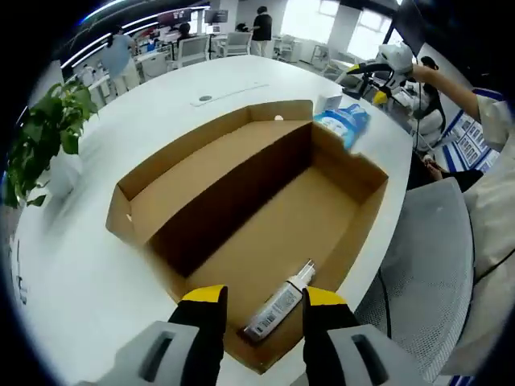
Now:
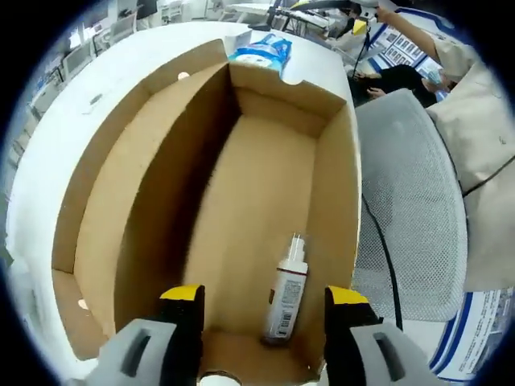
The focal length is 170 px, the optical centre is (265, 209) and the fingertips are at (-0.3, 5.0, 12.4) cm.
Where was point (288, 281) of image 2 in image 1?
[287, 291]
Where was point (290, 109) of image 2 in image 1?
[348, 175]
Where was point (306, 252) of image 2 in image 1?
[312, 280]
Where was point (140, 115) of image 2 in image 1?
[237, 132]
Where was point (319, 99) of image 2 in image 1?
[368, 171]
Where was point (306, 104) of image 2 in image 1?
[359, 173]
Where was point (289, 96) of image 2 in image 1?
[349, 164]
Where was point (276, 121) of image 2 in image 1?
[334, 181]
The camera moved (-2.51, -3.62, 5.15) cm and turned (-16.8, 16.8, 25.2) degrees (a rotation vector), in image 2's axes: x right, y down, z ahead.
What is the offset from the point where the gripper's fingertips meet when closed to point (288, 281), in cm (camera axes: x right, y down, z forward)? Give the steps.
In image 1: (287, 291)
Lens distortion: small
With the camera's turn undone = (287, 291) rotated by (16.8, -16.8, -25.2) degrees = (258, 231)
Parallax in y = 231 - 281 = -50 px
Pixels from centre = 231 - 209 = 22 px
Depth = (focal length · move down - pixels from centre · move ahead) / parallax = (170 · (-3.62) - 22 · 5.15) / (-50) = (-615.4 - 113.3) / (-50) = -728.7 / (-50) = 14.6 cm
Right of the camera ≈ 2.1 cm
Down from the camera ≈ 6.6 cm
Offset = (right, down, depth) - fingertips = (2.1, 6.6, 14.6) - (-0.3, 5.0, 12.4) = (2.4, 1.6, 2.2) cm
Between the fingers? no
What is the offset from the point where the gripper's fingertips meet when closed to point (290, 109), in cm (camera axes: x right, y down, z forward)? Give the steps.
In image 1: (348, 175)
Lens distortion: too large to triangulate
Estimated depth ≈ 19.7 cm
Right of the camera ≈ 3.4 cm
Down from the camera ≈ -13.4 cm
Offset = (right, down, depth) - fingertips = (3.4, -13.4, 19.7) - (-0.3, 5.0, 12.4) = (3.7, -18.4, 7.3) cm
Between the fingers? no
